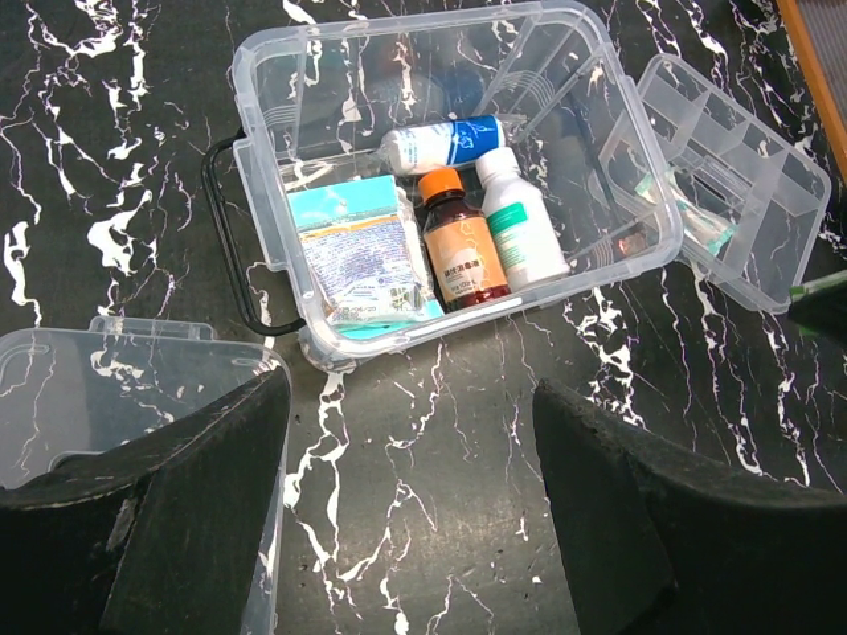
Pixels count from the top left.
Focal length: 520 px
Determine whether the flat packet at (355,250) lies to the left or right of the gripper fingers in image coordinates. left
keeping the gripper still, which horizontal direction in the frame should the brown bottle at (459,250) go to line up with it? left
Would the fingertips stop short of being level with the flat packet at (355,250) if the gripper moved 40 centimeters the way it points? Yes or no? no
